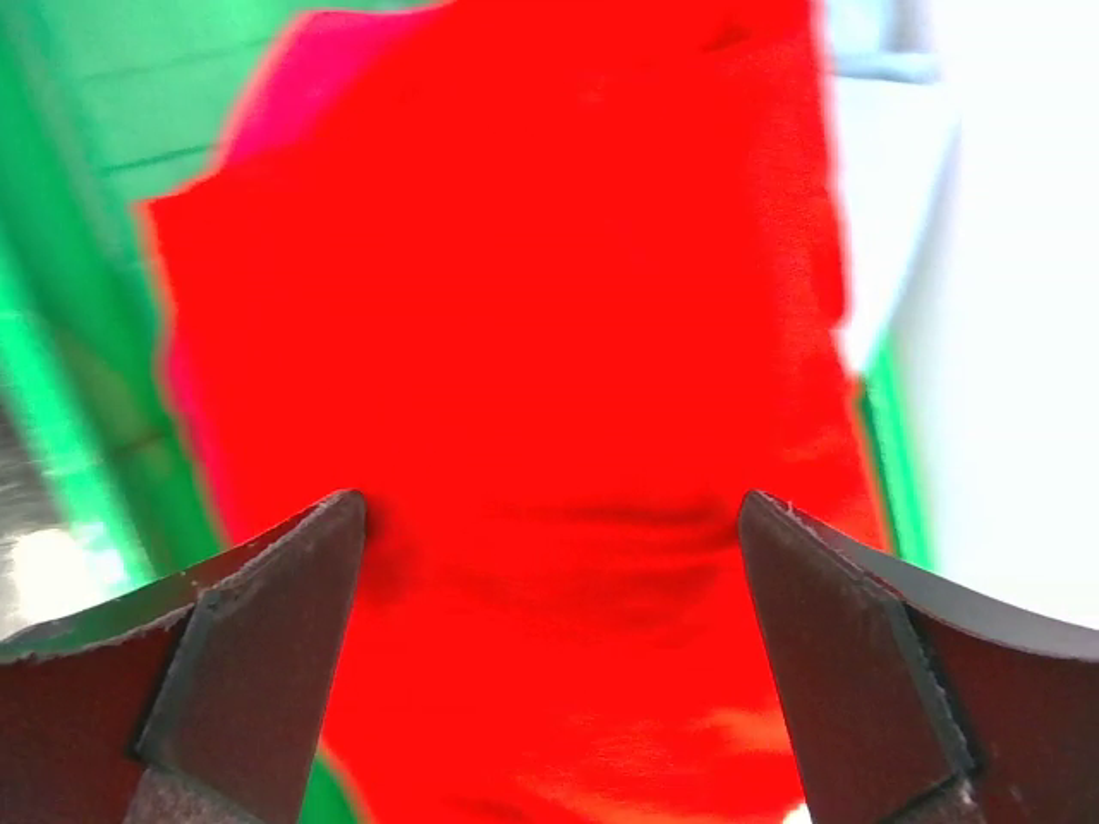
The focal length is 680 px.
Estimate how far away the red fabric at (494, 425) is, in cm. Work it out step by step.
Real size ≈ 16.6 cm
Opposite edges: (221, 461), (844, 381)
Size in pixels = √((844 - 221)² + (461 - 381)²) = 628 px
Distance from the camera = focal length × real size / size in pixels = 680 × 16.6 / 628 = 18.0 cm
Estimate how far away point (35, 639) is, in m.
0.073
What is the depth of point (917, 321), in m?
0.223
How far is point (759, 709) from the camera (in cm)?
17.3
